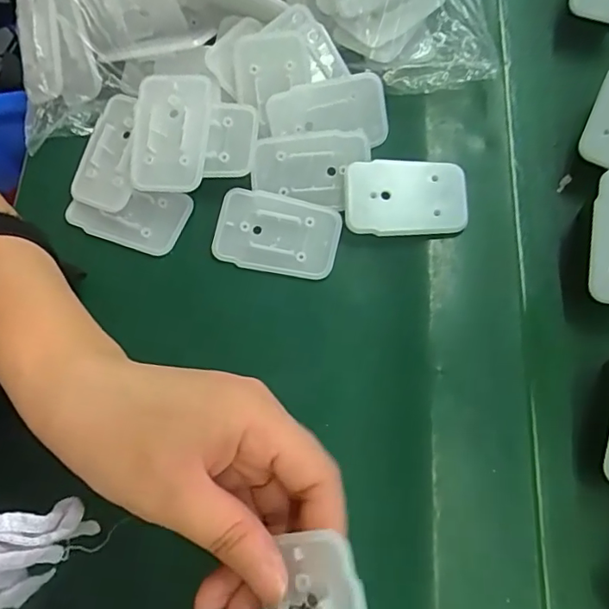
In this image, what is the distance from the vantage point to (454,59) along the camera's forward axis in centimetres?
31.2

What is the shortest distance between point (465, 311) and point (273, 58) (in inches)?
6.89

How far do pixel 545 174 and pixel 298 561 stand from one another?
0.256 meters

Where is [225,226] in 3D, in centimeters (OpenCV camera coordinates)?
(-4.5, -4.5, 30.4)

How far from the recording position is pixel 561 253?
30.5 cm

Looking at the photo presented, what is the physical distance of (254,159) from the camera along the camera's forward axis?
0.303 meters

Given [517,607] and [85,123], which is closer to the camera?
[517,607]

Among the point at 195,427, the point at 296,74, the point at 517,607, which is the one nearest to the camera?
the point at 195,427

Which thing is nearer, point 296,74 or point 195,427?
point 195,427

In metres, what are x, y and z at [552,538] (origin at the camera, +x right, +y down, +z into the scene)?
(0.121, 0.114, 0.258)

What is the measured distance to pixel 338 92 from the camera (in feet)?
0.970

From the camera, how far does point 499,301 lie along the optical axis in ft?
0.935

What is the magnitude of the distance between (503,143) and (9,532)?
0.997ft

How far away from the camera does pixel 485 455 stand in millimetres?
267

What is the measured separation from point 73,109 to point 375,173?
185 millimetres

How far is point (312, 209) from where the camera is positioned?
11.85 inches

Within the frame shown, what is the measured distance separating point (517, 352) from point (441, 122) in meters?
0.142

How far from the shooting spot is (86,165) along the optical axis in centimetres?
31.1

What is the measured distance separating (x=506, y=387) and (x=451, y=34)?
20.7 centimetres

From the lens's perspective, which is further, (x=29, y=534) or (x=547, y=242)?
(x=547, y=242)

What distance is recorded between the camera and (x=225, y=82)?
0.307m

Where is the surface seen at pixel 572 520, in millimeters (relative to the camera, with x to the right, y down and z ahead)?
(132, 106, 261)

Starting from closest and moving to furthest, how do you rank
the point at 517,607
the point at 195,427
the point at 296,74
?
the point at 195,427
the point at 517,607
the point at 296,74
